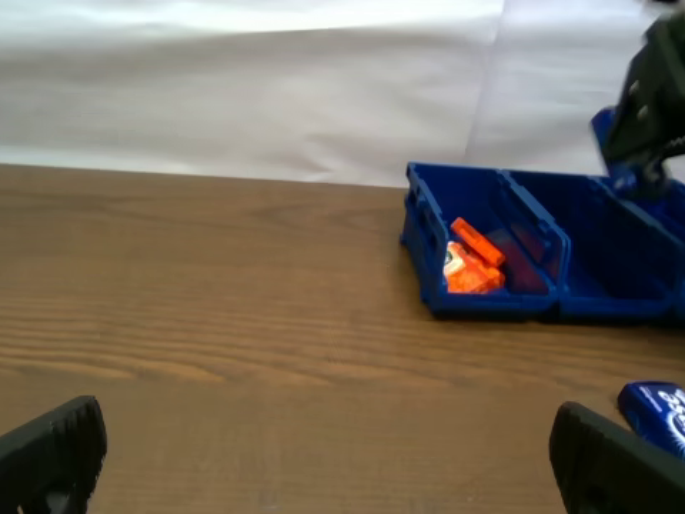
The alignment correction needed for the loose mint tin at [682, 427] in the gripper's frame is 8.4 inches to the right and 5.6 inches down.
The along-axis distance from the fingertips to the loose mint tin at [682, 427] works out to 5.8 inches.
